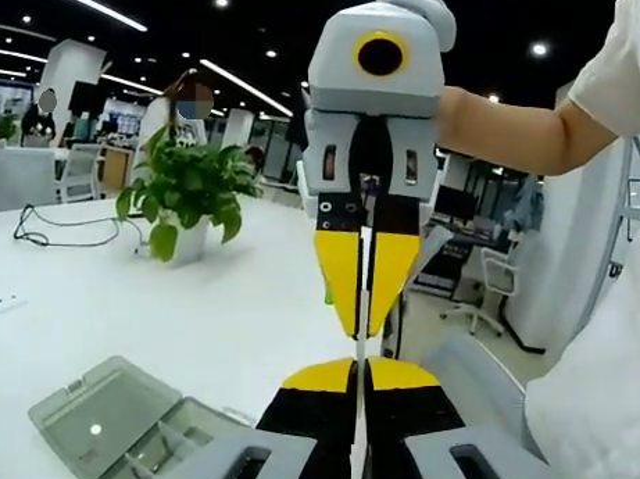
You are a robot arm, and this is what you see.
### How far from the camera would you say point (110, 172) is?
about 380.1 centimetres

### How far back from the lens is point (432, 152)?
about 15.2 centimetres

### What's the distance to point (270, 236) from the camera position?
about 110.4 centimetres

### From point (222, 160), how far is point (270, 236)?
about 49.7 centimetres

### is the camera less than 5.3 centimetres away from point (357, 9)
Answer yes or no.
no

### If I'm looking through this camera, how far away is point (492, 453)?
about 4.3 centimetres

